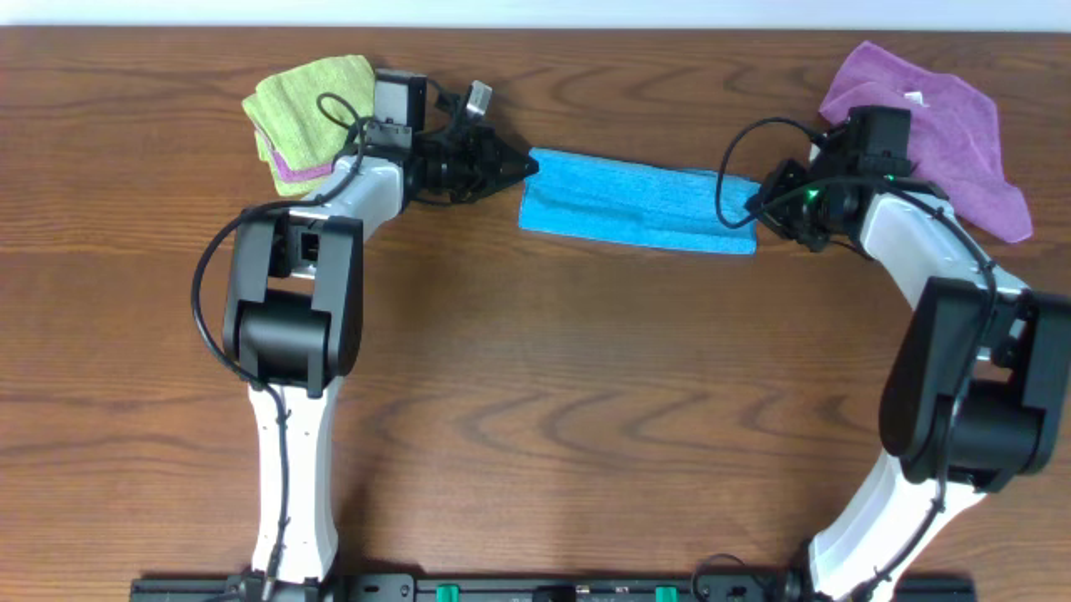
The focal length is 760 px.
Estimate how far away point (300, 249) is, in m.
0.61
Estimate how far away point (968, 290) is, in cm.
50.0
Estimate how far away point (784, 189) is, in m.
0.84
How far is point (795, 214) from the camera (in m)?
0.83
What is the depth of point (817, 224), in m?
0.81
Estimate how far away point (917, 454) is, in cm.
50.6
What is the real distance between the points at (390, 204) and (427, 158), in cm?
13.0
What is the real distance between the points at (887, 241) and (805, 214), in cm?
18.1
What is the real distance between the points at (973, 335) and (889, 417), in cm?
8.3
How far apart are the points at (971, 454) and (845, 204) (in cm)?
27.2
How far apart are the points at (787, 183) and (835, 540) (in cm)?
38.6
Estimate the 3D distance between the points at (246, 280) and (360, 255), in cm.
8.7
